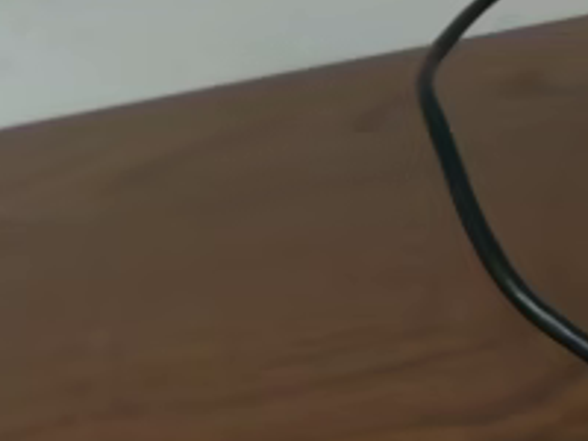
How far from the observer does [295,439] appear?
344 mm

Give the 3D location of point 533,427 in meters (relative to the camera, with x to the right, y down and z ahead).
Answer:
(0.082, 0.071, 0.320)

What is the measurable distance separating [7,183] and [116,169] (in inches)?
2.60

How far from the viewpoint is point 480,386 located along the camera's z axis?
0.343 metres

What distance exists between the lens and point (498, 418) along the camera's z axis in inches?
12.88

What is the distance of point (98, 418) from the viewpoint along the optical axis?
379 mm

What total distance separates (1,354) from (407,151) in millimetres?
220

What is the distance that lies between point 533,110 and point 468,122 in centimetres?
3.6

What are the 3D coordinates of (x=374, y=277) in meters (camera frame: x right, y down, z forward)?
(0.036, 0.025, 0.414)

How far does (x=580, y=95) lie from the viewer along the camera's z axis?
0.510 metres

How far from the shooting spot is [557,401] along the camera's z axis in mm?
328

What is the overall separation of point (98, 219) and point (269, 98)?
139mm

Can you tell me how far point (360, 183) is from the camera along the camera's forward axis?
48.3 centimetres

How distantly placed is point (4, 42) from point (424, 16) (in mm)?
265

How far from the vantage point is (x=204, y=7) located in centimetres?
60.0

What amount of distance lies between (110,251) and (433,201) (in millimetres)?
162

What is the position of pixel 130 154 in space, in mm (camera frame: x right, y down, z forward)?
(-94, -39, 572)

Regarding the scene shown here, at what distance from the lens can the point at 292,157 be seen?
1.719 feet
